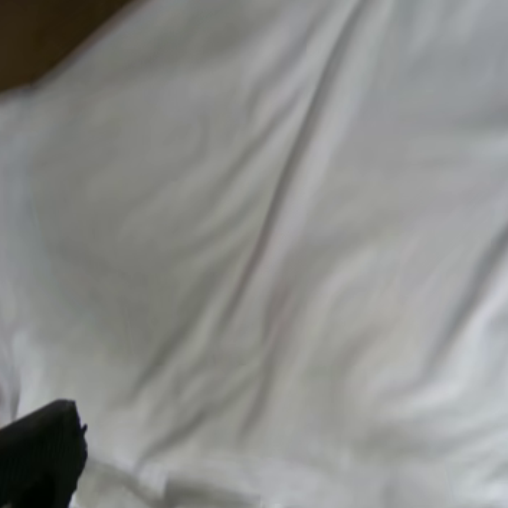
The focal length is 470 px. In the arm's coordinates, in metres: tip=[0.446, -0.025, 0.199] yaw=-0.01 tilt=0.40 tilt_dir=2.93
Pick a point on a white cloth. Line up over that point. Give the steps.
White cloth: at (272, 236)
Spot straight below the gripper: (438, 203)
Error right in the image ≈ -0.109 m
Error up in the image ≈ -0.033 m
Image right, in the arm's axes = (cos(yaw), sin(yaw)) = (cos(-0.01), sin(-0.01)) = (1.000, -0.010)
Image up, in the arm's axes = (-sin(yaw), cos(yaw)) = (0.010, 1.000)
Move = error right × image right + error up × image up = -0.109 × (1.000, -0.010) + (-0.033) × (0.010, 1.000) = (-0.109, -0.032) m
Goal = tip + move = (0.446, -0.025) + (-0.109, -0.032) = (0.337, -0.057) m
Length of the move = √((-0.109)² + (-0.032)²) = 0.114 m
Lined up already (within 0.02 m)? 0.114 ≥ 0.02, so no
